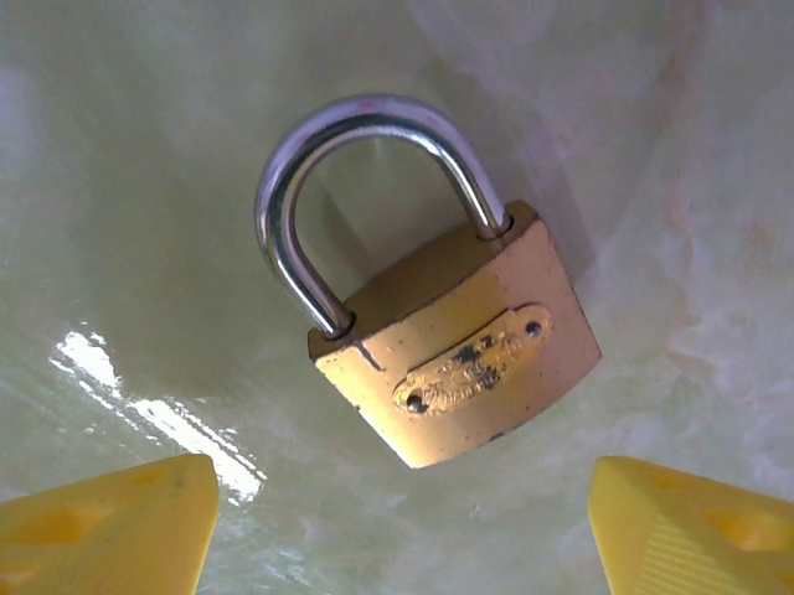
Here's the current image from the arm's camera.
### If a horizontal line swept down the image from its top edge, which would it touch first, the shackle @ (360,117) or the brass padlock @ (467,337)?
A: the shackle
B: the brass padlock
A

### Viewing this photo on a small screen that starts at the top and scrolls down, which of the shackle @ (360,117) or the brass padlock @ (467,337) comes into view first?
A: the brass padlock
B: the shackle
B

